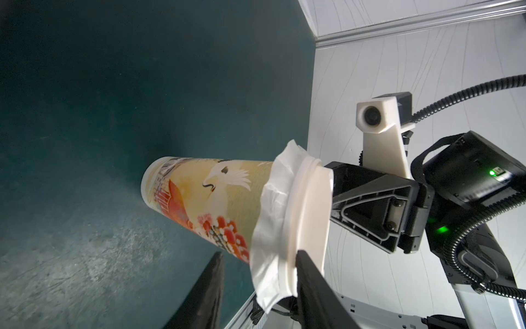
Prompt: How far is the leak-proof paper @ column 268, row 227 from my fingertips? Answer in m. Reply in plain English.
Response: Distance from the fingertips to the leak-proof paper @ column 268, row 227: 0.02 m.

